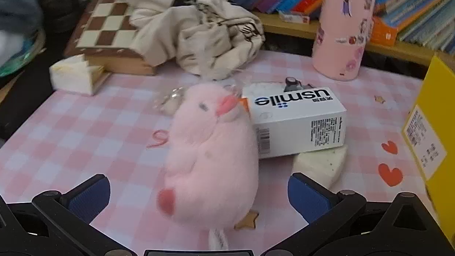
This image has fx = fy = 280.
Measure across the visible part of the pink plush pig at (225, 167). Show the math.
Actual size ~ 6.7 cm
Edge pixels: (165, 158), (258, 173)
Apparent size = sqrt((258 - 165)**2 + (173 - 158)**2) = 94 px
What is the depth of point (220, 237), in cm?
19.0
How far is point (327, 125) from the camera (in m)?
0.23
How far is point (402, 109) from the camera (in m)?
0.34
